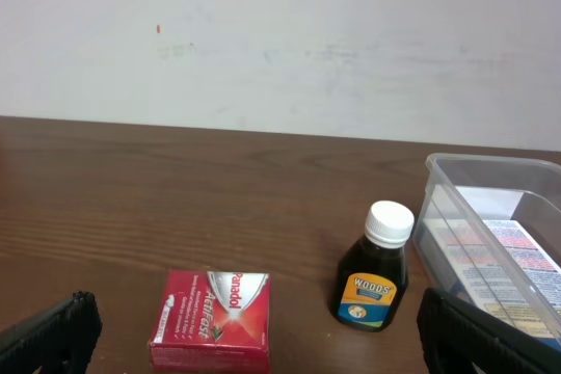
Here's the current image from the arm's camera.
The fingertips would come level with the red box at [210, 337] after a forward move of 9.6cm.
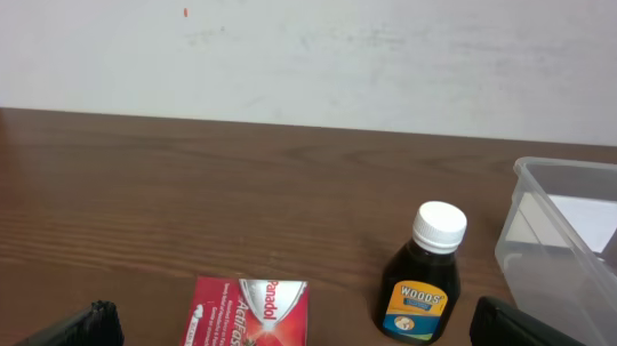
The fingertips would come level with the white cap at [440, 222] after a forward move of 12.6cm.
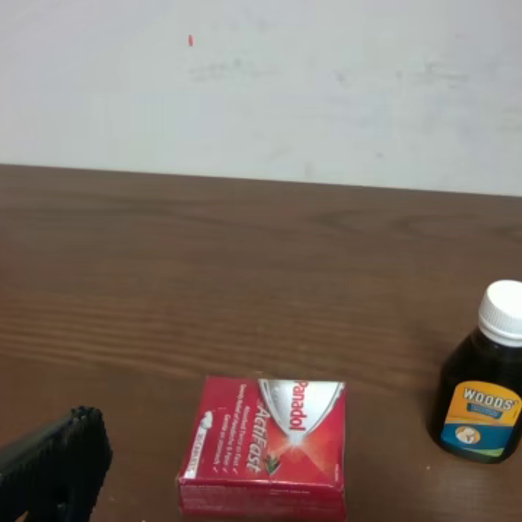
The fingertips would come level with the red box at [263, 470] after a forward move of 9.7cm.
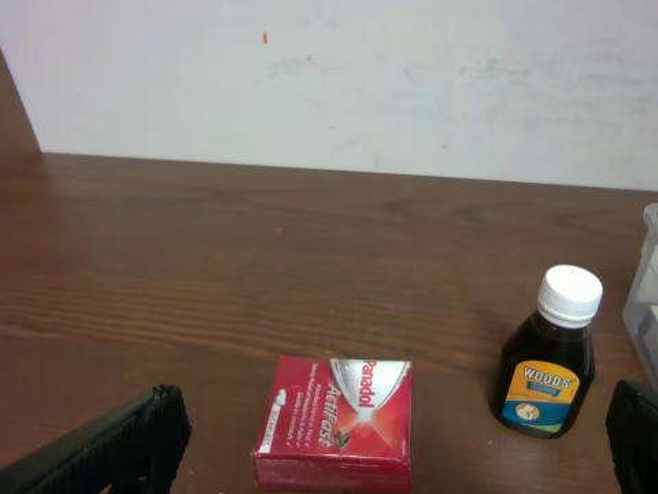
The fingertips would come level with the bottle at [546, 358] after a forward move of 12.3cm.
